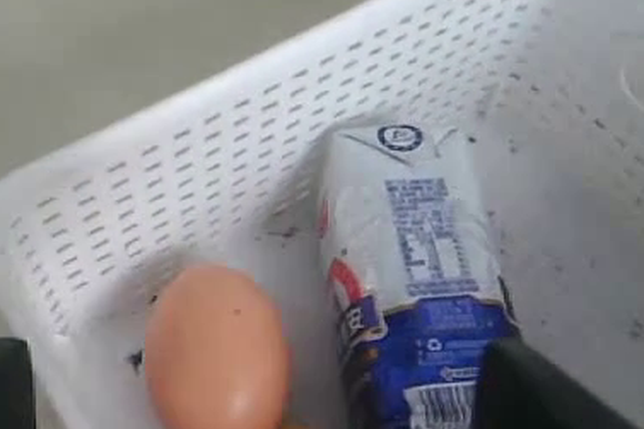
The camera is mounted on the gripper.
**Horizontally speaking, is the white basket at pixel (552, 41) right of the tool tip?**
yes

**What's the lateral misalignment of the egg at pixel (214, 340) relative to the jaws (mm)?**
10 mm left

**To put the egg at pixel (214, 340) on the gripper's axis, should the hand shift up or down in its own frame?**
down

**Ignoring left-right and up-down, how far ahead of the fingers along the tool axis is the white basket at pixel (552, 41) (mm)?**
185 mm

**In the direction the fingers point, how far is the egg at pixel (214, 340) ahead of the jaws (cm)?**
9.2 cm

